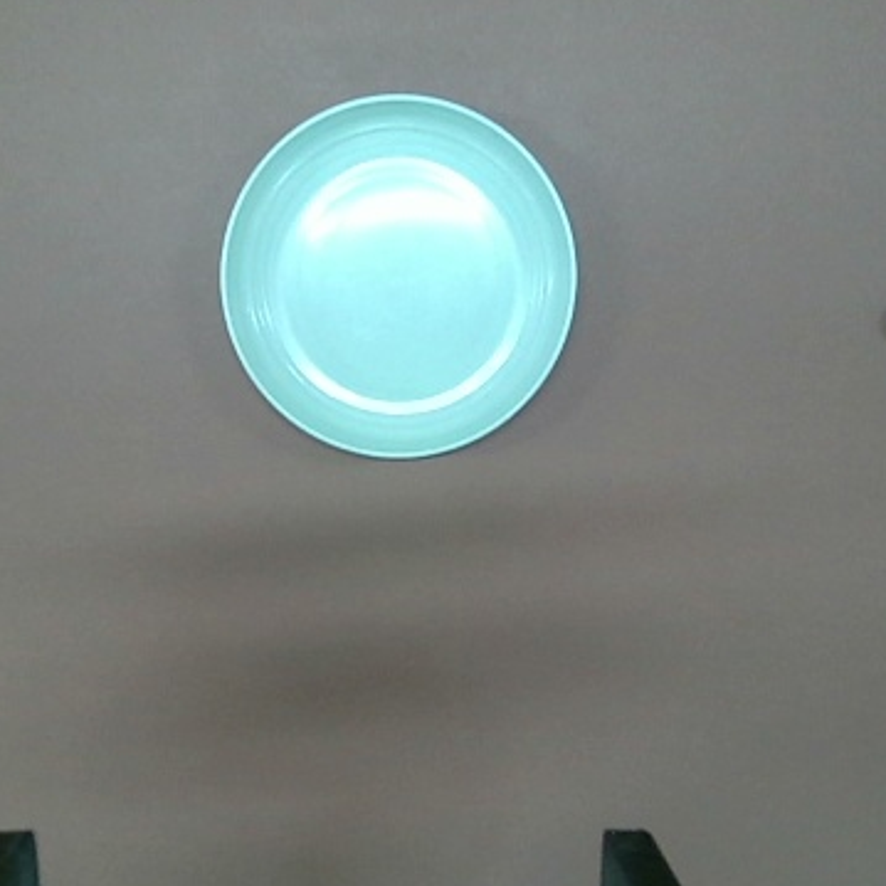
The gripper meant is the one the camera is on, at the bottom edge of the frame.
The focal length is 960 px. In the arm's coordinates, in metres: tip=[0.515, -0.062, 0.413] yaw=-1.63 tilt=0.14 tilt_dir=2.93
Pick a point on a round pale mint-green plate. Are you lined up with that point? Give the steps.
Round pale mint-green plate: pixel (401, 262)
Spot straight below the gripper: (379, 440)
Offset right in the picture ≈ 0.013 m
Offset up in the picture ≈ 0.101 m
Picture right, in the arm's axes = (cos(yaw), sin(yaw)) = (cos(-1.63), sin(-1.63)) = (-0.059, -0.998)
Picture up, in the arm's axes = (-sin(yaw), cos(yaw)) = (0.998, -0.059)
Move = offset right * picture right + offset up * picture up = 0.013 * (-0.059, -0.998) + 0.101 * (0.998, -0.059) = (0.100, -0.019) m
Target = tip + move = (0.515, -0.062) + (0.100, -0.019) = (0.615, -0.081) m
Length of the move = sqrt(0.100^2 + (-0.019)^2) = 0.102 m
Lined up (within 0.02 m)? 0.102 >= 0.02, so no
